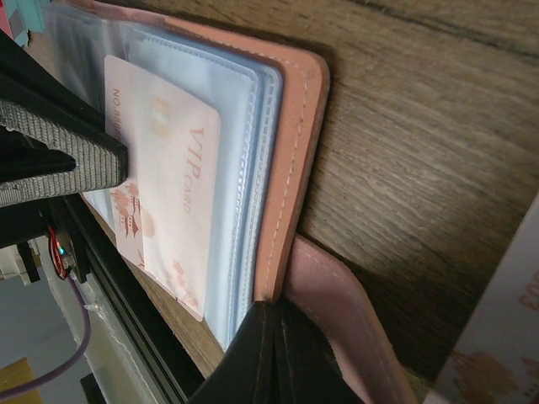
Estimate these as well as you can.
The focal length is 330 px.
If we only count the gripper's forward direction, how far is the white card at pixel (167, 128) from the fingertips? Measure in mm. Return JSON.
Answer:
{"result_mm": 25}
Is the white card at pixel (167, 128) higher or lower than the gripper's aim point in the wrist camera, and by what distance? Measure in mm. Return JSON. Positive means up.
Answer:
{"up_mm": 50}
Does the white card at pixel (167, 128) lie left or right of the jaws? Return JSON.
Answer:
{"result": "left"}
